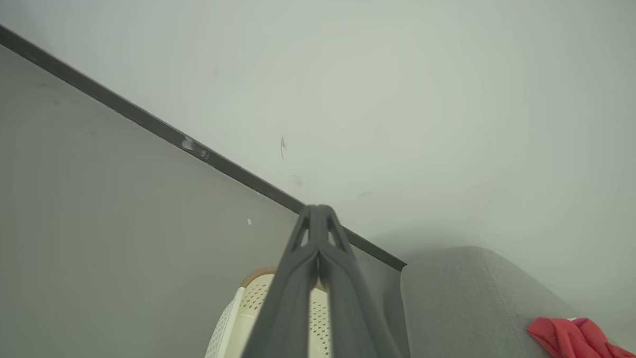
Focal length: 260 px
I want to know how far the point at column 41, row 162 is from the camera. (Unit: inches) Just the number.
17.9
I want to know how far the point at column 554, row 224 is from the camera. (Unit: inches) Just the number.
26.5
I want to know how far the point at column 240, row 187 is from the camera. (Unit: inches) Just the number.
27.6
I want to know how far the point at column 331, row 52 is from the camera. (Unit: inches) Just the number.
19.0
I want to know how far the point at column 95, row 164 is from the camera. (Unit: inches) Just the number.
20.2
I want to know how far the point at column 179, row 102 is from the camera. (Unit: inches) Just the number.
23.2
